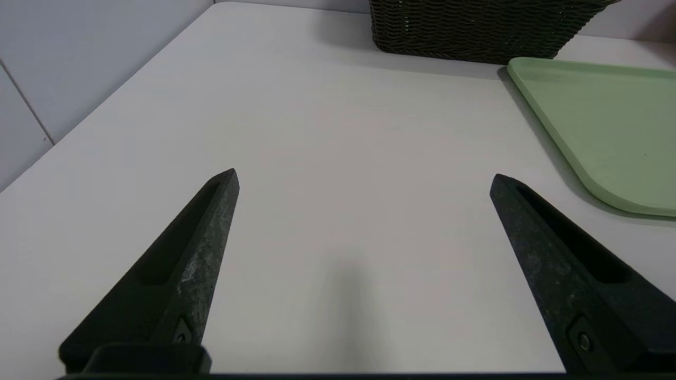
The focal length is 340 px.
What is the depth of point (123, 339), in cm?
6.1
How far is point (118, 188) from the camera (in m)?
0.24
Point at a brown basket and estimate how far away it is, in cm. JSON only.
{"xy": [482, 30], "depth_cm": 40.2}
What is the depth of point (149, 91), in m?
0.34
